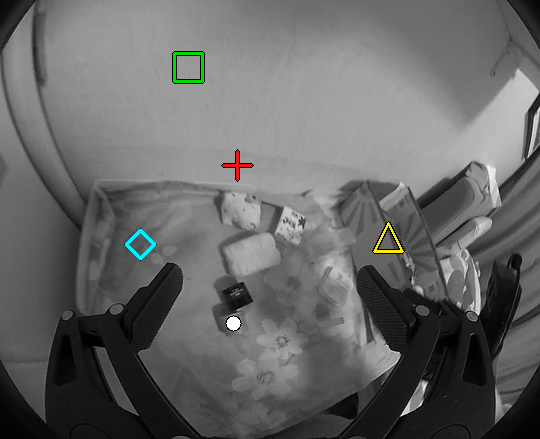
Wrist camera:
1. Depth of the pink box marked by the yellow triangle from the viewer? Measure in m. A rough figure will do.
0.32 m
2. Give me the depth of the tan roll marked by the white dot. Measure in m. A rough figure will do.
0.27 m
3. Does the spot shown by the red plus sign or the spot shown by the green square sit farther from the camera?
The spot shown by the red plus sign
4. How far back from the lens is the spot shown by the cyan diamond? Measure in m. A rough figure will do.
0.27 m
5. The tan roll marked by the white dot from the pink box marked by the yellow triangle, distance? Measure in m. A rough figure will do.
0.29 m
